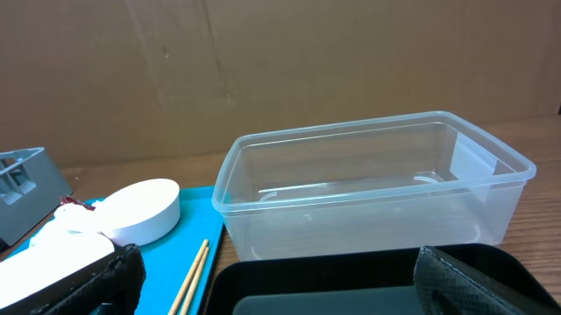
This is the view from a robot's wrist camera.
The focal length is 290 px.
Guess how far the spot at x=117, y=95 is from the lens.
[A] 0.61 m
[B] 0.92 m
A
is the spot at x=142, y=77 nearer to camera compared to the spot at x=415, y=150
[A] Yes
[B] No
B
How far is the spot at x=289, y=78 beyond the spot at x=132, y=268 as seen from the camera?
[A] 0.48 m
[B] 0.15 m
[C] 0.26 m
A
